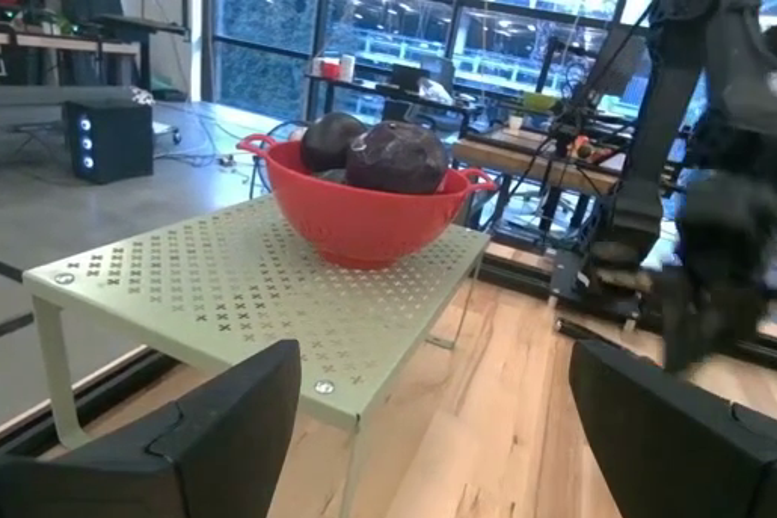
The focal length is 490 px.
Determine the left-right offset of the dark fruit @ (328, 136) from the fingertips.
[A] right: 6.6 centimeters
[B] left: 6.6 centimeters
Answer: B
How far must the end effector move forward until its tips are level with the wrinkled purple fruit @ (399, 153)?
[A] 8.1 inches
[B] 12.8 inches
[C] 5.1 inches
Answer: A
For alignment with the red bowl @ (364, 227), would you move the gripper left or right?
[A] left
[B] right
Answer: A
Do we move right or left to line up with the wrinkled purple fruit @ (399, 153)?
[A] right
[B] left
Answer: B
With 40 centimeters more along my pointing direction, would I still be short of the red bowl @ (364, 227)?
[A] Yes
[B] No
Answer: B
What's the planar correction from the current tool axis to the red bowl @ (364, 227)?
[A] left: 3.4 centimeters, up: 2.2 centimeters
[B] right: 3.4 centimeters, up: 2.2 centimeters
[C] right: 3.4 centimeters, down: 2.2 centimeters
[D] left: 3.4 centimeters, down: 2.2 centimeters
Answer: D
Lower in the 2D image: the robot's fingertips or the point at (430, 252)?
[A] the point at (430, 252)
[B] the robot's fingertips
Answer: B
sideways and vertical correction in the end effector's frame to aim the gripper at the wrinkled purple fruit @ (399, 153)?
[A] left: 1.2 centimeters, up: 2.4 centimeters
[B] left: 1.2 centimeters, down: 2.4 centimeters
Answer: A
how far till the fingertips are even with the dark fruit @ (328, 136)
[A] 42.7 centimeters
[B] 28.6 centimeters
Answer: B
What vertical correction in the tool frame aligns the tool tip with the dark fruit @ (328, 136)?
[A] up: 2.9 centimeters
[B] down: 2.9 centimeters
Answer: A
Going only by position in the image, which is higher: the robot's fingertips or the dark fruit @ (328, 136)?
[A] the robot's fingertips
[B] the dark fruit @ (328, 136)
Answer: B
